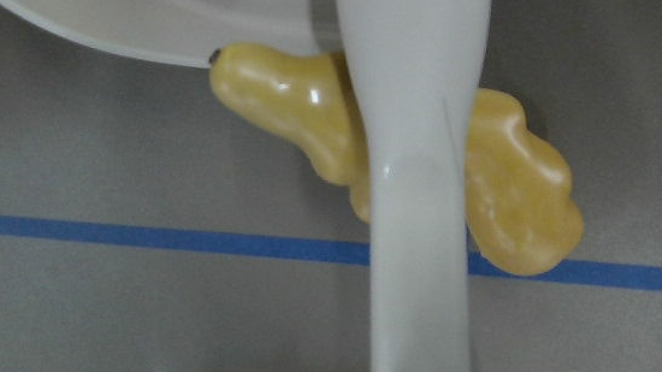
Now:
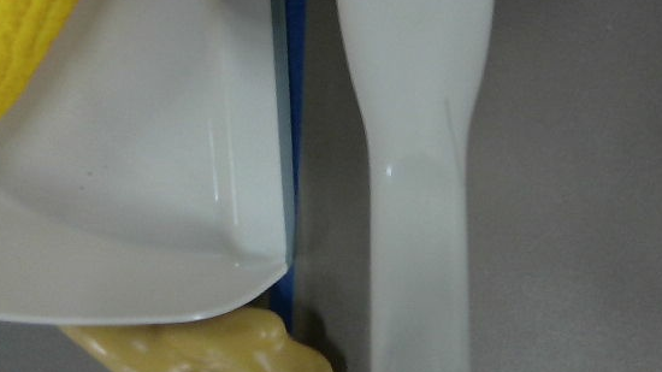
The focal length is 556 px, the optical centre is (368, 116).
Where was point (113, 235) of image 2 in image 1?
[272, 20]
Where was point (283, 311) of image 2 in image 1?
hidden
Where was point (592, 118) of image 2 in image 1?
out of view
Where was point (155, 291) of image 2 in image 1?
hidden
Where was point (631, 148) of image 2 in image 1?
out of view
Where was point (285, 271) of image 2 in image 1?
hidden
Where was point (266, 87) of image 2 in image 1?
out of view
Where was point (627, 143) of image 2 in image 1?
out of view
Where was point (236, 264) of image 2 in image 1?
hidden
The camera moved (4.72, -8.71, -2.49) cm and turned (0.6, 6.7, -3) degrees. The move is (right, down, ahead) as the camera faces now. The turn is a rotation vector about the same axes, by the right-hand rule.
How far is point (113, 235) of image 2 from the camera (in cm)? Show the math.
Match in image 1: (272, 20)
Lens distortion: small
Corrected for the turn = (272, 20) rotated by (-0.6, -6.7, 3) degrees = (209, 17)
Parallax in y = 17 - 235 = -218 px
Pixels from centre = 17 - 116 = -99 px
Depth = (focal length × move down - pixels from centre × move ahead) / parallax = (556 × (-8.71) - (-99) × (-2.49)) / (-218) = (-4842.76 - 246.51) / (-218) = -5089.27 / (-218) = 23.3 cm
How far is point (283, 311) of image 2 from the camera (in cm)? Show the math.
Match in image 1: hidden, so can't triangulate
Depth by eye ≈ 23.5 cm
